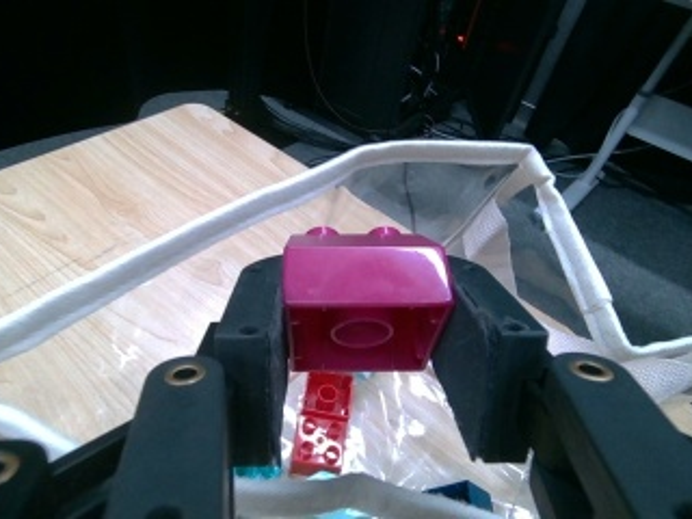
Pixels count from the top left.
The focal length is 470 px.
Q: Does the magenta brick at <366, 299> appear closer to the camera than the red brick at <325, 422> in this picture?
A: Yes
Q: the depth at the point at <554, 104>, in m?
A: 1.908 metres
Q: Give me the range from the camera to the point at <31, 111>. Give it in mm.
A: 1190 millimetres
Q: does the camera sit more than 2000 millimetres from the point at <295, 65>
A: No
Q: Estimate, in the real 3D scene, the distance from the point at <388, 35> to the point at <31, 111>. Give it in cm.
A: 103.9 centimetres
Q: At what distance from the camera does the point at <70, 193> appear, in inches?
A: 16.9 inches
